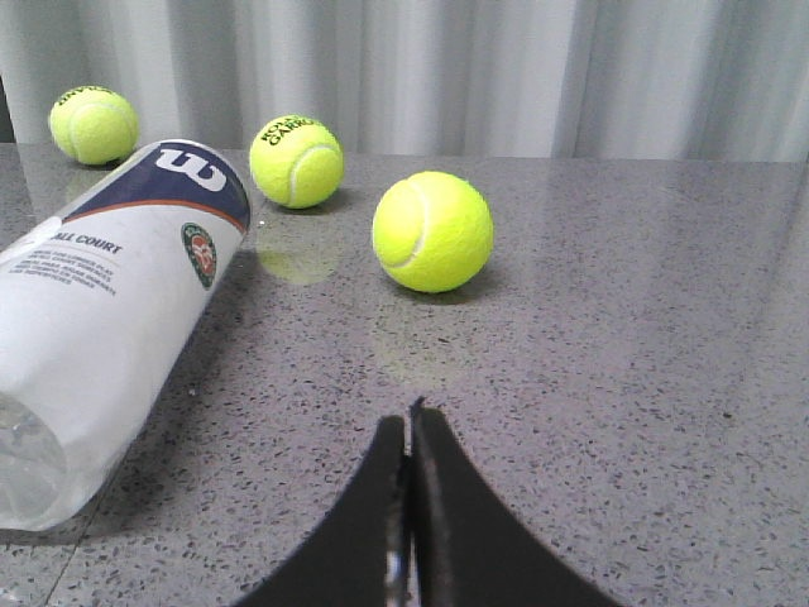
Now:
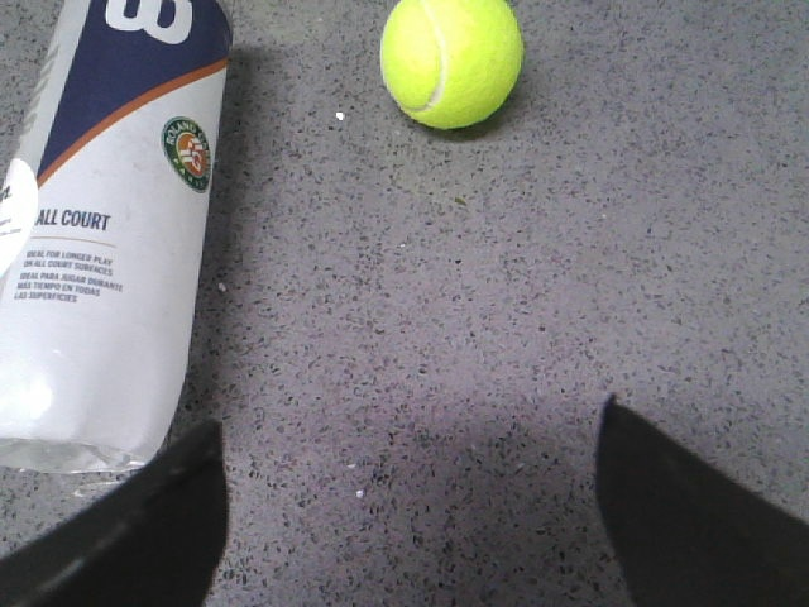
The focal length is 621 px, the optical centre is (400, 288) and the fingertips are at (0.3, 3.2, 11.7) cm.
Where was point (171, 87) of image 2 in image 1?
[198, 207]
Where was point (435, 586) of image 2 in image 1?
out of view
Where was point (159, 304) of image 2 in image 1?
[142, 327]
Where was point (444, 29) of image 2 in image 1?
[428, 194]
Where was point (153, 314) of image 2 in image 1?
[137, 326]
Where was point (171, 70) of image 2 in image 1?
[201, 198]
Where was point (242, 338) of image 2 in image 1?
[204, 431]
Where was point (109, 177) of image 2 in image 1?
[129, 229]
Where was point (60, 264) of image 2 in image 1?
[63, 260]
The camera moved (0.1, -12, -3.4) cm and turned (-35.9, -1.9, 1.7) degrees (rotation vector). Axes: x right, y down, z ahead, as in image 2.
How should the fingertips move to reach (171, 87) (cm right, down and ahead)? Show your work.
Match in image 1: (198, 207)
Lens distortion: small
Without the rotation = (198, 207) rotated by (35.9, 1.9, -1.7) degrees = (144, -283)
Shift in y = -283 − 87 = -370 px
Pixels from centre = -283 − 288 = -571 px
Depth = (focal length × move down − pixels from centre × move ahead) ÷ shift = (621 × (-12) − (-571) × (-3.4)) ÷ (-370) = (-7452 − 1941.4) ÷ (-370) = -9393.4 ÷ (-370) = 25.4 cm
Right of the camera = (x − centre x) × depth ÷ focal length = (171 − 400) × 25.4 ÷ 621 = -9.4 cm
Down from the camera = (y − centre y) × depth ÷ focal length = (87 − 288) × 25.4 ÷ 621 = -8.2 cm
From the fingertips = (right, down, depth) − fingertips = (-9.4, -8.2, 25.4) − (0.3, 3.2, 11.7) = (-9.7, -11.4, 13.7) cm
Between the fingers? no
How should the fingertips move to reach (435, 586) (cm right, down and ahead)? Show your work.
Match in image 1: out of view, so can't triangulate
Depth ≈ 22.4 cm
Right of the camera ≈ 1.2 cm
Down from the camera ≈ 10.6 cm
From the fingertips = (right, down, depth) − fingertips = (1.2, 10.6, 22.4) − (0.3, 3.2, 11.7) = (0.9, 7.4, 10.7) cm
Between the fingers? no
